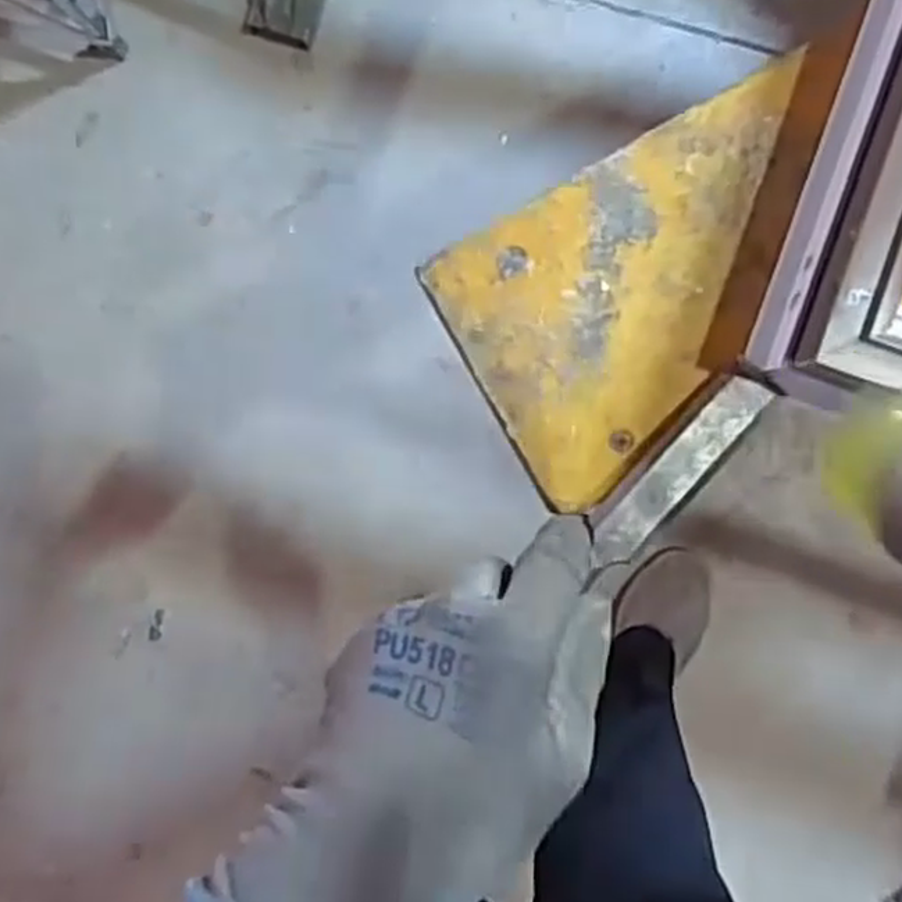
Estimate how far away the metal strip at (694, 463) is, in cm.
39.9
